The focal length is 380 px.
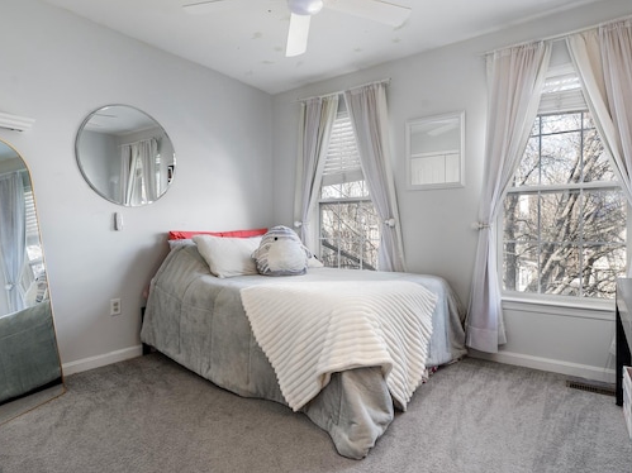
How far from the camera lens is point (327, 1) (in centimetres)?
198

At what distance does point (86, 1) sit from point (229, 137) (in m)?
1.51

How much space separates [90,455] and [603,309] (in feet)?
9.85

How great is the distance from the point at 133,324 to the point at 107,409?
93 cm

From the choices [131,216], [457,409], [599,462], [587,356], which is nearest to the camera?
[599,462]

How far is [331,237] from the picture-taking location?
12.6 ft

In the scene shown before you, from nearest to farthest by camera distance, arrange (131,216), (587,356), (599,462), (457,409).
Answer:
(599,462) < (457,409) < (587,356) < (131,216)

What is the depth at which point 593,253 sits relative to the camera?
2.53 m

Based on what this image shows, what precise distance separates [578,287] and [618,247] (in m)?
0.36

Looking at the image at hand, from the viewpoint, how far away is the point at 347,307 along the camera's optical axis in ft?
6.04

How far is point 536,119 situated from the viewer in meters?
2.68

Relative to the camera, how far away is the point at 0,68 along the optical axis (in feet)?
7.48

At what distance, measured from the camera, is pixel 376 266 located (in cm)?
350

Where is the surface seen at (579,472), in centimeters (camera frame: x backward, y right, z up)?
(-155, 108, -97)

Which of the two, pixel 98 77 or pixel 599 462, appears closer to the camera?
pixel 599 462

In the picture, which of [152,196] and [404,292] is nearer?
[404,292]

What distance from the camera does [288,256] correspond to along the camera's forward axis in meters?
2.94

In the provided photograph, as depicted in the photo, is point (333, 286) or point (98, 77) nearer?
point (333, 286)

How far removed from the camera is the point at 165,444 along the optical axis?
70.1 inches

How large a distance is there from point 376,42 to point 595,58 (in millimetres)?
1497

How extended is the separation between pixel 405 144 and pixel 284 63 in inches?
52.0

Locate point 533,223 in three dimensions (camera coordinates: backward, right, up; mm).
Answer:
(-2741, 1604, 100)

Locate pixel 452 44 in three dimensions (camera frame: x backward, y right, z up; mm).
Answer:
(-2948, 1093, 1535)
